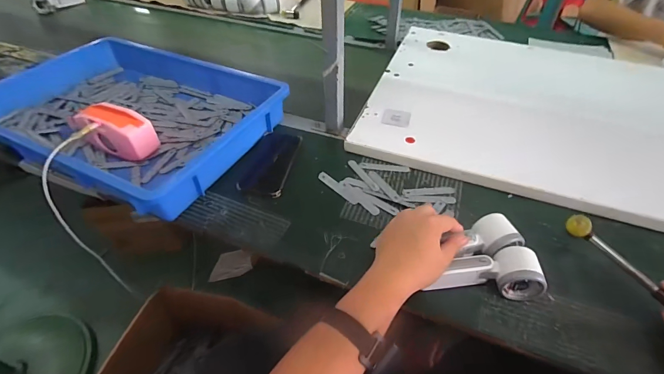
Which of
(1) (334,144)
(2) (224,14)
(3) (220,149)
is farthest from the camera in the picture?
(2) (224,14)

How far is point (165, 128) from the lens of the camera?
0.746m

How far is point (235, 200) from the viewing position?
60.6cm

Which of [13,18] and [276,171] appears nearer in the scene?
[276,171]

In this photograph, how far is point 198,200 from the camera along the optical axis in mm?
605

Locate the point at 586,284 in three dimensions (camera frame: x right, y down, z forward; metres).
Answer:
(0.365, 0.139, 0.487)

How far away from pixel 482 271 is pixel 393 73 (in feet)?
1.819

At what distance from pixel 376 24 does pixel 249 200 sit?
0.805 m

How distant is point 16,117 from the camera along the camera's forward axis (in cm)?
76.3

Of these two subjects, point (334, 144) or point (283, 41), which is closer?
point (334, 144)

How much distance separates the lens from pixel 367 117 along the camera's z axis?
724 millimetres

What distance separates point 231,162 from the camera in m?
0.637

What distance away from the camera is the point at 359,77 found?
1045 mm

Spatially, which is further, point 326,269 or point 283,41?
point 283,41

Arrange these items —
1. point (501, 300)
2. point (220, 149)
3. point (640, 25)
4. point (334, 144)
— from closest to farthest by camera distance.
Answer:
point (501, 300) < point (220, 149) < point (334, 144) < point (640, 25)

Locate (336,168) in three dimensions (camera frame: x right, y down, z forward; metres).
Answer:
(0.008, -0.035, 0.655)

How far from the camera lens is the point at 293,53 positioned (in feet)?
3.693

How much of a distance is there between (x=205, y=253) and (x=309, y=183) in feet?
2.884

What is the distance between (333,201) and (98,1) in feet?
4.778

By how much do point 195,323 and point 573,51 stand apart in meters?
1.314

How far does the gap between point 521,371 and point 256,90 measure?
742 millimetres

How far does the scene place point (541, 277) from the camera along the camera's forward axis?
1.447ft

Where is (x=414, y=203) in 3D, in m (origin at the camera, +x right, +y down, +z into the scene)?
(0.143, 0.029, 0.595)
